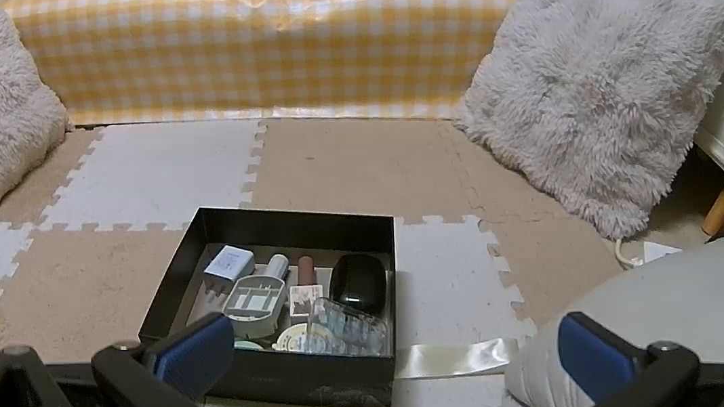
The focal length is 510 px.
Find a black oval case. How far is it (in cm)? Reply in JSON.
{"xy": [359, 279], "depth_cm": 46.5}
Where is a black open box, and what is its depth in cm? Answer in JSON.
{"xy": [166, 305], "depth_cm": 38.9}
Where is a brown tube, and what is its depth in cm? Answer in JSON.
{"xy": [306, 267], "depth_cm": 49.0}
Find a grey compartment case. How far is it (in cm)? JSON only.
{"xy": [252, 301], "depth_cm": 44.2}
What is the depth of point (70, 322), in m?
0.414
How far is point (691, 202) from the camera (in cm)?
68.2
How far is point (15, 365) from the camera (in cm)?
6.7
